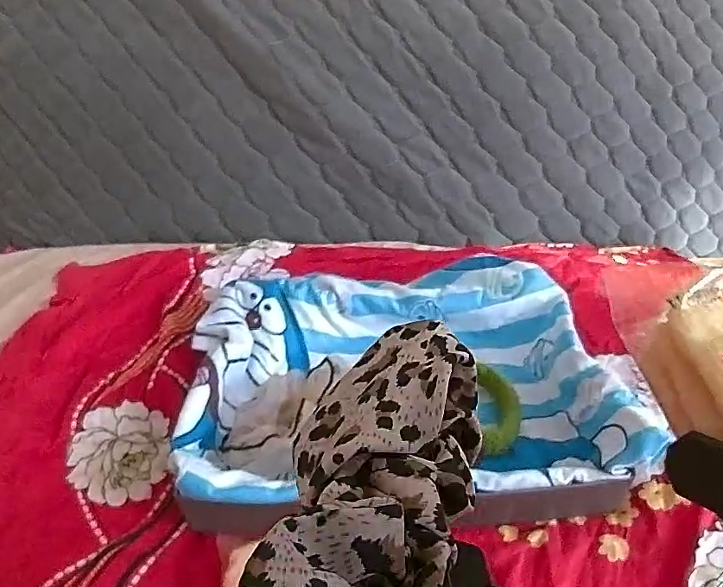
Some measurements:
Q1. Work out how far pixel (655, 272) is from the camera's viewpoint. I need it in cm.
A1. 56.8 cm.

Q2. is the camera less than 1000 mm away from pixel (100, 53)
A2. Yep.

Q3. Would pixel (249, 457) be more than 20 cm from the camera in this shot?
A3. Yep.

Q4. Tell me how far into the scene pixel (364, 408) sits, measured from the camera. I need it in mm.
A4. 102 mm.

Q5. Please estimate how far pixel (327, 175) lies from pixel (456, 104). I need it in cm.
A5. 18.9 cm.

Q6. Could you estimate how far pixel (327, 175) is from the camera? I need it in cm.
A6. 67.5 cm.

